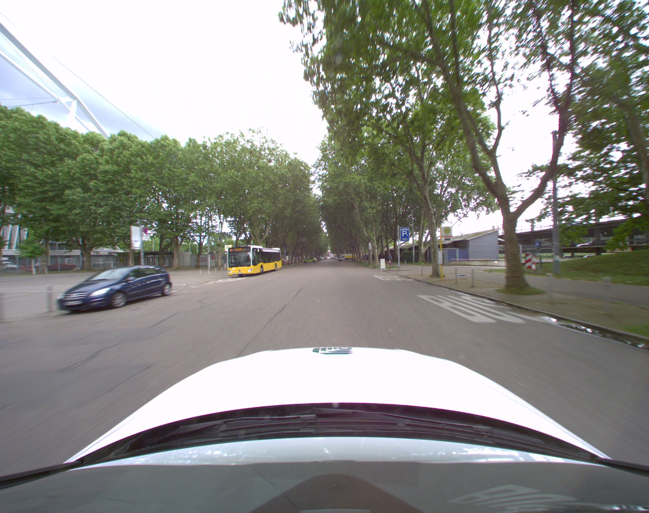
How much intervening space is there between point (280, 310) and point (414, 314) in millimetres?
3668

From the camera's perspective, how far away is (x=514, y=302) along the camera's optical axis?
7.94m

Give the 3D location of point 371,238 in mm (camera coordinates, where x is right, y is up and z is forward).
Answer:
(6648, 2553, 38036)

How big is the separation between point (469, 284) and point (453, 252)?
83.5 feet

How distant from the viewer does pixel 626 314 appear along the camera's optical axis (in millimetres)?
6006

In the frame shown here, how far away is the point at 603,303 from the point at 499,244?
36.9 metres

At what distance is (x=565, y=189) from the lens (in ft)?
71.3

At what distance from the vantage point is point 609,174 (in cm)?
1658

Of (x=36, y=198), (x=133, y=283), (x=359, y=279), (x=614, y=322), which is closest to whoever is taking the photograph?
(x=614, y=322)

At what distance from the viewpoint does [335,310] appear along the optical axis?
675cm

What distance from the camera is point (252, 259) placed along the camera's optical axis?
2341cm

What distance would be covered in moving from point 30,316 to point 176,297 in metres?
4.37

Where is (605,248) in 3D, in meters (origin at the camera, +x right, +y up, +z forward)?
(24.00, 0.56, 21.06)

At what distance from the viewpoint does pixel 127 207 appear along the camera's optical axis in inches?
1399

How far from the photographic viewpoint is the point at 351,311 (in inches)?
263

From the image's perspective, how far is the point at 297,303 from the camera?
794cm

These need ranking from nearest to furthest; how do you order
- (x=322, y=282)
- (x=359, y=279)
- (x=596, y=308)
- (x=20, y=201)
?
(x=596, y=308) < (x=322, y=282) < (x=359, y=279) < (x=20, y=201)

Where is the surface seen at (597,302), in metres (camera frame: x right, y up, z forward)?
(8.06, -1.41, 7.29)

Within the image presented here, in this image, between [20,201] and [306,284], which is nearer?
[306,284]

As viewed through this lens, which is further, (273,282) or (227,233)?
(227,233)

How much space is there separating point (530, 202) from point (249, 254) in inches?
823

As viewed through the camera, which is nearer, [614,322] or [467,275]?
[614,322]

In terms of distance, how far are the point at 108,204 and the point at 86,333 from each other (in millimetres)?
37842
